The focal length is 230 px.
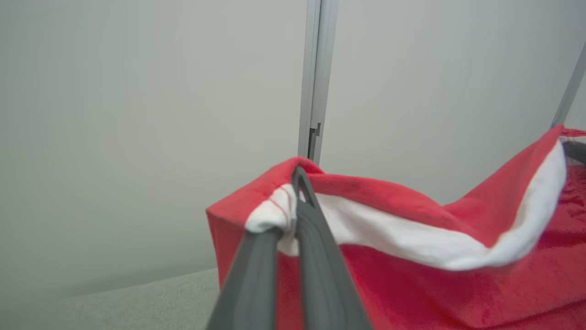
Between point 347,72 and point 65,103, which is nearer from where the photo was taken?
point 65,103

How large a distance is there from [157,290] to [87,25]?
1.418 ft

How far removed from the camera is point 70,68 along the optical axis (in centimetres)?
36.9

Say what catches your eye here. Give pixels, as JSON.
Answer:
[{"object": "garment", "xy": [412, 256]}]

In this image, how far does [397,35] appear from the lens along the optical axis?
1.726ft

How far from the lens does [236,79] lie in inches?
18.00

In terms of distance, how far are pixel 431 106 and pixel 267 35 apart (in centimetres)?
49.3

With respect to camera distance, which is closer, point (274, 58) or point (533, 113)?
point (274, 58)

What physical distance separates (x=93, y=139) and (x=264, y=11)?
0.411m

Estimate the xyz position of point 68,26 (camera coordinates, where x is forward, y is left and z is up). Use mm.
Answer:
(349, 368, 218)

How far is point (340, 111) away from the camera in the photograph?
0.559 m

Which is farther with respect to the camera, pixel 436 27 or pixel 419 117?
pixel 419 117

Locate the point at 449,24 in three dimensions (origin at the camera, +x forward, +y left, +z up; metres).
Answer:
(0.554, -0.402, 0.339)

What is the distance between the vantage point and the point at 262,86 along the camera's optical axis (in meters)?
0.478

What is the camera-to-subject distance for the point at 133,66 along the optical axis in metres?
0.398

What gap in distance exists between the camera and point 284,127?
52.6 centimetres

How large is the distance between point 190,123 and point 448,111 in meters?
0.706

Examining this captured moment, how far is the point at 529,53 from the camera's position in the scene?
0.664 meters
